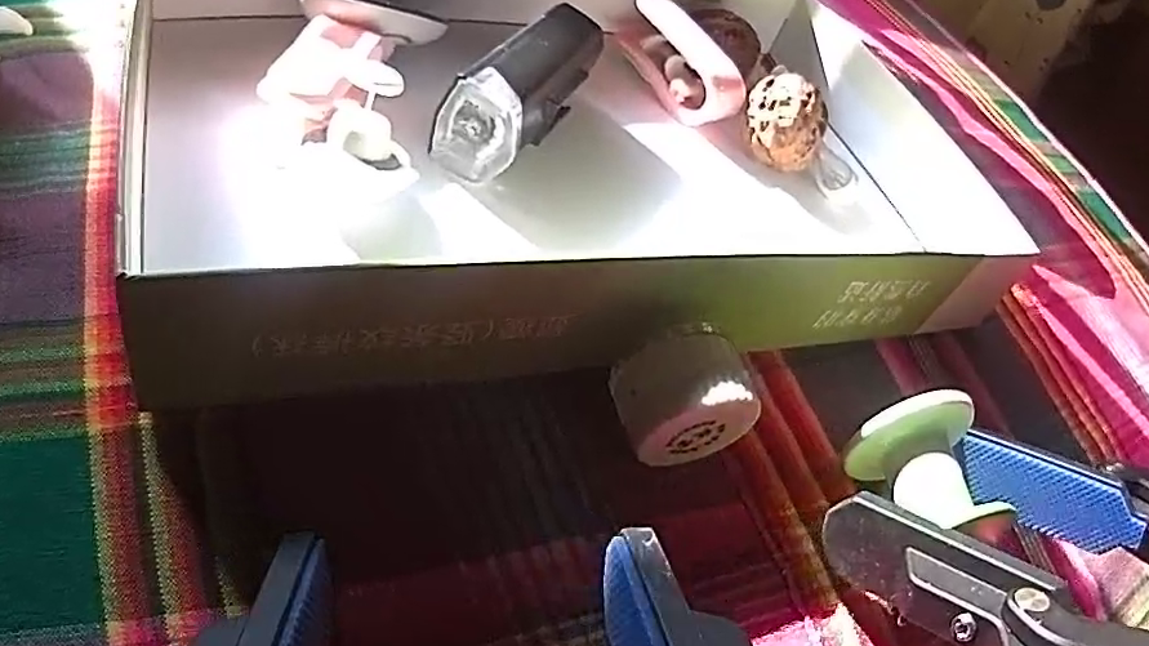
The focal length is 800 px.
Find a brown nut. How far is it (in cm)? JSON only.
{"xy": [788, 123], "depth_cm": 22.0}
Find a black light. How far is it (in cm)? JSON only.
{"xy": [512, 97], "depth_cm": 18.3}
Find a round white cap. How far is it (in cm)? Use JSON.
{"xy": [686, 400], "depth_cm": 14.2}
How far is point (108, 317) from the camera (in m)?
0.152
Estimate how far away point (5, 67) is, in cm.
19.4
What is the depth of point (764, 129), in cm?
22.7
